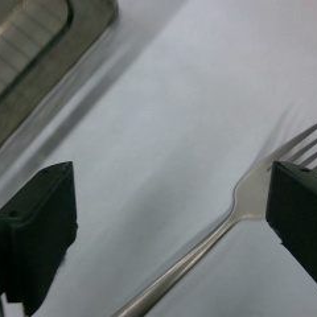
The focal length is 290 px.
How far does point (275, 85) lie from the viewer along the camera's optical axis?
0.17 metres

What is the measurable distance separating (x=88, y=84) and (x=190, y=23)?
0.07 m

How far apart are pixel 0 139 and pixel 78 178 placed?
0.05m

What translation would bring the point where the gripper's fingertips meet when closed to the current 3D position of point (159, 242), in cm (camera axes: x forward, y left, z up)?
(3.7, 0.6, -3.7)

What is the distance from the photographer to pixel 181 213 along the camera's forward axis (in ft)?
0.50

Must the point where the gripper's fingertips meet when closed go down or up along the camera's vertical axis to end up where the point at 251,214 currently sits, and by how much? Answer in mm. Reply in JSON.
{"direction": "down", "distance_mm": 22}

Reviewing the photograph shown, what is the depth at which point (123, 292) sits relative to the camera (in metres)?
0.15

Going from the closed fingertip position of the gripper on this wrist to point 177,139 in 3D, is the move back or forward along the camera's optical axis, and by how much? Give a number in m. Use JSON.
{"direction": "forward", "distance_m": 0.047}

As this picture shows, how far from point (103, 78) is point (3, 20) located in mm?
68

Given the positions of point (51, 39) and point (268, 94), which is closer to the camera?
point (51, 39)

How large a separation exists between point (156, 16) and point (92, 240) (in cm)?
13.7

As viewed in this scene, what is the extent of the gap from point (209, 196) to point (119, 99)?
74mm

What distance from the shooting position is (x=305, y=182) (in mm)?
81

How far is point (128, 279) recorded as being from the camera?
14.8cm

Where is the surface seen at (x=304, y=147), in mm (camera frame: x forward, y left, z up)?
(159, -80, 6)

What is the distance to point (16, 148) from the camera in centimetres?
16.0

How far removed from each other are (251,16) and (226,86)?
1.90 inches

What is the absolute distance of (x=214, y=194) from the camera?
15.5 centimetres

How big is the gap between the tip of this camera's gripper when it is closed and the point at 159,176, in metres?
0.04

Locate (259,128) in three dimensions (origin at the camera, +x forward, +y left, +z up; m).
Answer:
(0.162, -0.056, 0.017)

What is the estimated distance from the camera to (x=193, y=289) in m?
0.15

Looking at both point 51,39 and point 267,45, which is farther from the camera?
point 267,45

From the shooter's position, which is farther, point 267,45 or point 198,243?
point 267,45

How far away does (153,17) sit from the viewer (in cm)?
17.5

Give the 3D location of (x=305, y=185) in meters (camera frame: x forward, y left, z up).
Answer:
(0.080, -0.040, -0.007)
